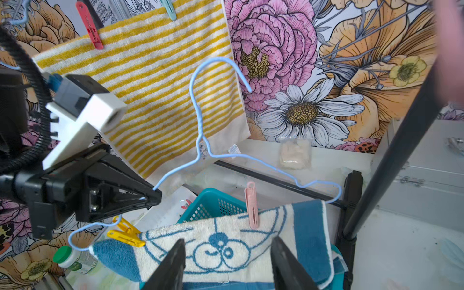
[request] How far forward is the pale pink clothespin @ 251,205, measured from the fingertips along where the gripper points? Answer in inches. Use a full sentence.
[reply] Along where the gripper points, the separation between its tips and the pale pink clothespin @ 251,205 is 4.7 in.
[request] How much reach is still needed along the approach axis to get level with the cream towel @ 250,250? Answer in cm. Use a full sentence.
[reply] Along the gripper's pointing direction, the cream towel @ 250,250 lies ahead of the fingertips by 9.8 cm.
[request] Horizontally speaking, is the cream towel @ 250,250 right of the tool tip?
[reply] yes
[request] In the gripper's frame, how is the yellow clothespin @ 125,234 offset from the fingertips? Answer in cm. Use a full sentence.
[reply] The TCP reaches the yellow clothespin @ 125,234 after a tool-frame translation of 14.5 cm to the left, 11.2 cm down and 9.2 cm forward.
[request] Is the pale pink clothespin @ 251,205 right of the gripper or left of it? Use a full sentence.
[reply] To reach the pale pink clothespin @ 251,205, the hand has to go right.
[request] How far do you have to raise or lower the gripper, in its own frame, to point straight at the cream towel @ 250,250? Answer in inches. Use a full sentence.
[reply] The up/down offset of the cream towel @ 250,250 from the tool axis, in the end effector's frame, is 5.9 in down.
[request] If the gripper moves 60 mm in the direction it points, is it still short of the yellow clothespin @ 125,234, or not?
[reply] yes
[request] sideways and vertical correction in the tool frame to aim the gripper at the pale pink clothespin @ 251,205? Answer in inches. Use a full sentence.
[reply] The alignment correction needed for the pale pink clothespin @ 251,205 in the end effector's frame is 1.3 in to the right and 3.4 in down.
